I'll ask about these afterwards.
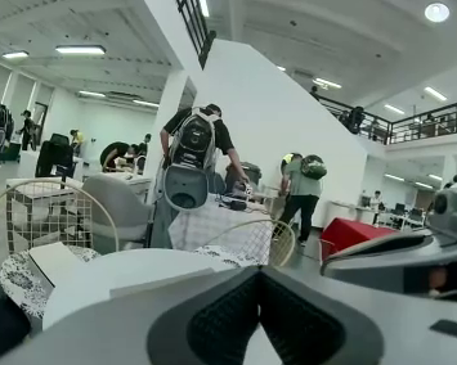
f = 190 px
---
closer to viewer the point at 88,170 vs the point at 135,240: The point at 135,240
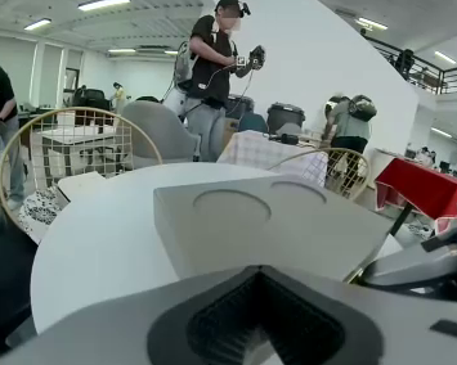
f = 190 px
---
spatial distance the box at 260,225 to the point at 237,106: 2.86 m
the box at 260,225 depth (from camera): 0.17 m
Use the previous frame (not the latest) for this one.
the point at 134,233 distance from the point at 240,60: 3.93 m
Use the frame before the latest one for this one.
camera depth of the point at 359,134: 5.39 m
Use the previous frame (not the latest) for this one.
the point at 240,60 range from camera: 3.70 m
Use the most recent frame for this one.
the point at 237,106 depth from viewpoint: 2.78 m
